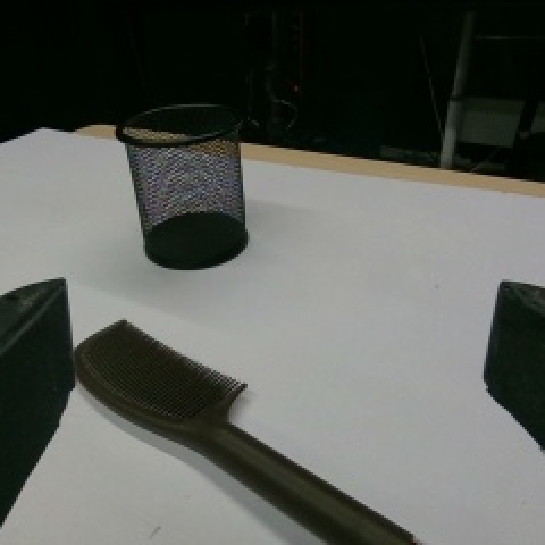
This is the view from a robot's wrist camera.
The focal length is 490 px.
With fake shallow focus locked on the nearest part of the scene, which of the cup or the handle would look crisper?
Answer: the handle
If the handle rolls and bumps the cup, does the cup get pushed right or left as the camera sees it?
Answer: left
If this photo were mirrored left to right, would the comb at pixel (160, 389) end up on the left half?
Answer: no
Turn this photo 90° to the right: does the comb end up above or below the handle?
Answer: above
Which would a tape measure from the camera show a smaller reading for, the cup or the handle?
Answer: the handle
